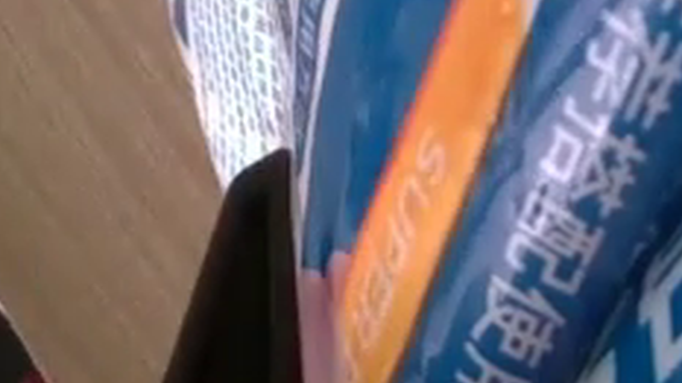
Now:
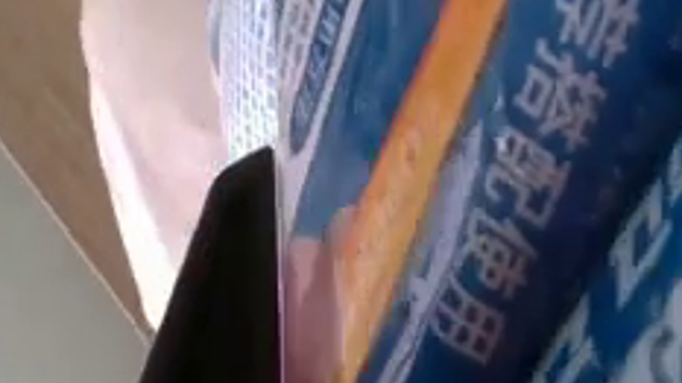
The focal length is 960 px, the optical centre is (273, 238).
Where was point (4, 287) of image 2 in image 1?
out of view
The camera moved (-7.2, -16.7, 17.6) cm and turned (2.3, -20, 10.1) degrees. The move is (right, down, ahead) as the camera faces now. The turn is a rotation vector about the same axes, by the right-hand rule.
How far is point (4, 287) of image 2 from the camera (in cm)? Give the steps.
In image 1: out of view, so can't triangulate
Depth ~ 129.4 cm
